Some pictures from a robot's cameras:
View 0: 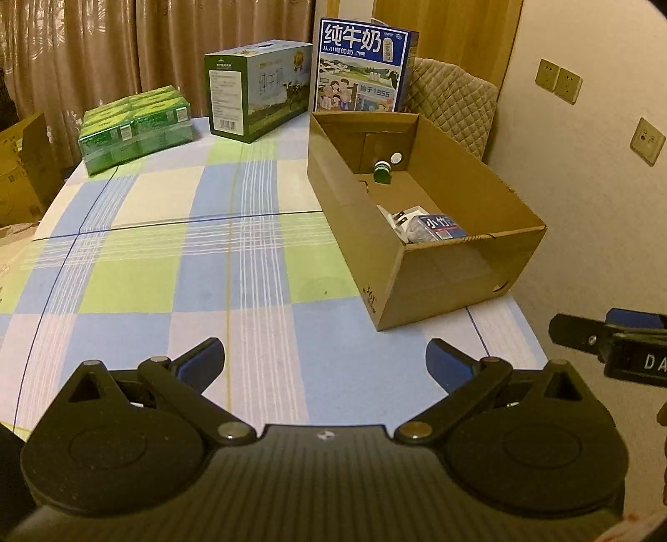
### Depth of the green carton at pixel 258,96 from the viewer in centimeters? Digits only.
58.1

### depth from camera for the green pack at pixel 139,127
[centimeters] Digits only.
52.9

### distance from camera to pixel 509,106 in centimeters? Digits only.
80.6

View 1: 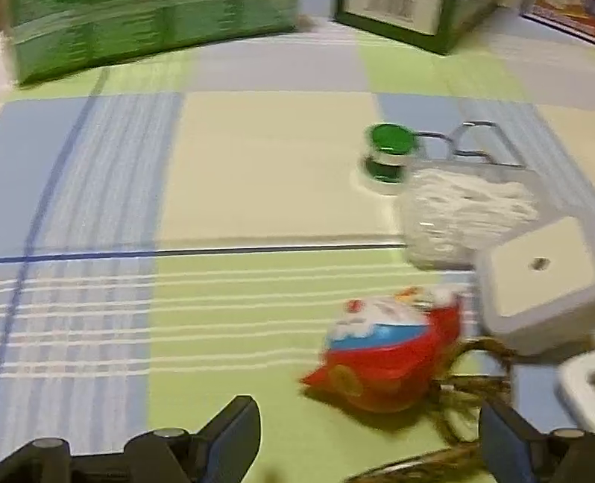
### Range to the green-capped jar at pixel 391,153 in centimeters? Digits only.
30.9

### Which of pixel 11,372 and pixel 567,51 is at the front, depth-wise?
pixel 11,372

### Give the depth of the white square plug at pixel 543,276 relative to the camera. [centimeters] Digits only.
23.1

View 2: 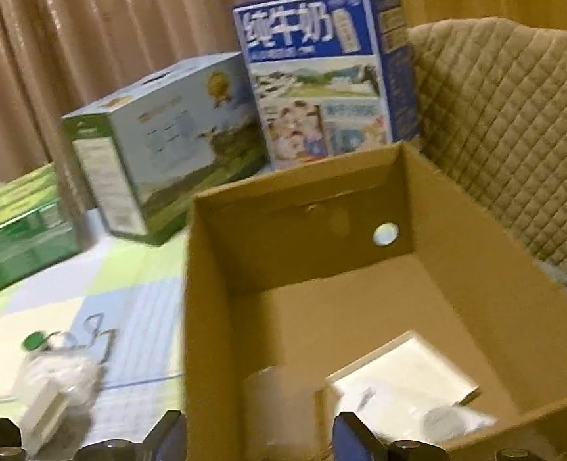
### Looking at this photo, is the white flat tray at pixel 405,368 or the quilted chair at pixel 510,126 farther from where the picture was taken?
quilted chair

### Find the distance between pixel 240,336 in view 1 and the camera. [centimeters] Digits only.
24.3

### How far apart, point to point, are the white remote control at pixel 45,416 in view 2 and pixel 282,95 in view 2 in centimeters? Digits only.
53.1

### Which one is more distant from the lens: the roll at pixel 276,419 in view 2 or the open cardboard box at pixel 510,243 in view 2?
roll

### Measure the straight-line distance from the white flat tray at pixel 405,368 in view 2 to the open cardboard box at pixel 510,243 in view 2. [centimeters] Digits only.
14.7

